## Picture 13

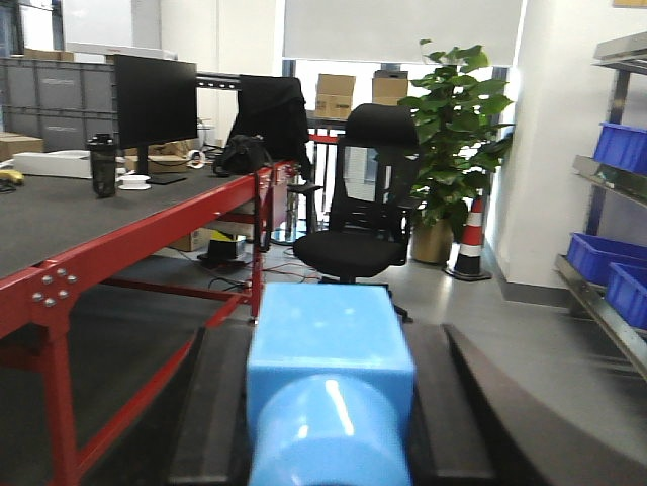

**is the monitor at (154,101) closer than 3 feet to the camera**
no

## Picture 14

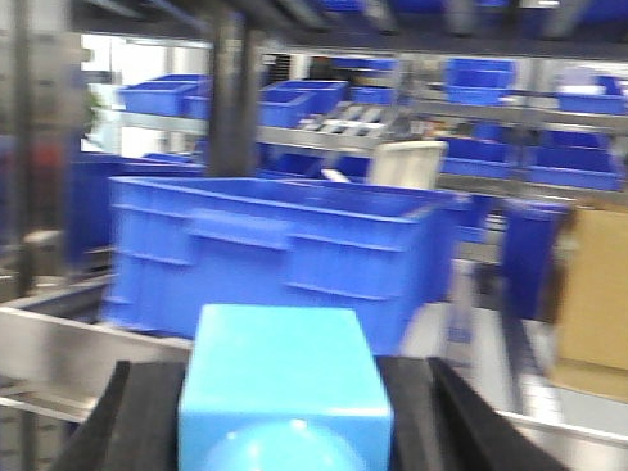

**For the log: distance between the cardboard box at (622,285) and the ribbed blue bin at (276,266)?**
1.2 feet

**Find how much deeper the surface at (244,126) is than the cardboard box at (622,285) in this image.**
1.5 feet

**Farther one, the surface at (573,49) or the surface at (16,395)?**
the surface at (573,49)

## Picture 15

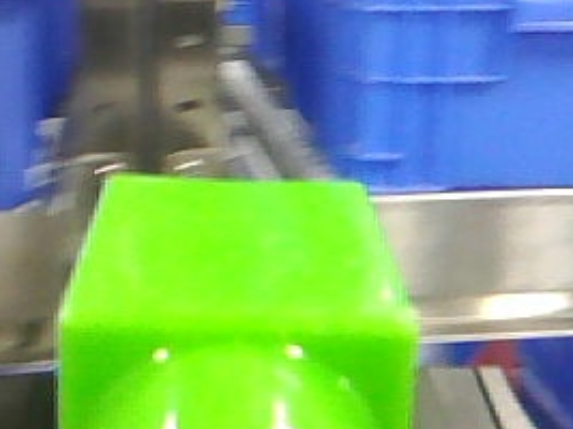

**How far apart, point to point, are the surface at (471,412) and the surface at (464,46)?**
2.2 feet

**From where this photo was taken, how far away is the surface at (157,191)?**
0.4 feet

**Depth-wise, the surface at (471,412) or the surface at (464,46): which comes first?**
the surface at (471,412)

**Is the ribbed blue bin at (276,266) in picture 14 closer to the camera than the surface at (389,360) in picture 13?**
no

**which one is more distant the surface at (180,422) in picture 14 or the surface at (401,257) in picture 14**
the surface at (401,257) in picture 14

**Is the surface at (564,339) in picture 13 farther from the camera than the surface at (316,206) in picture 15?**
yes

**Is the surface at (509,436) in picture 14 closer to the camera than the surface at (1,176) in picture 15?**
yes

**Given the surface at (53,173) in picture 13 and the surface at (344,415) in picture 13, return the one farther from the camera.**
the surface at (53,173) in picture 13

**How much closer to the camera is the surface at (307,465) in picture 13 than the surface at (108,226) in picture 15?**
0.1 feet

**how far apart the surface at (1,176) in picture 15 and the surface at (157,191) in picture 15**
1.9 feet

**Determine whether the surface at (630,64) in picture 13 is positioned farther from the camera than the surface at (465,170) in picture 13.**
no

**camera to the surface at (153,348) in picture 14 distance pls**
2.0 feet

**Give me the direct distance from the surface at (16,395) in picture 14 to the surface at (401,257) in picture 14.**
1.5 feet

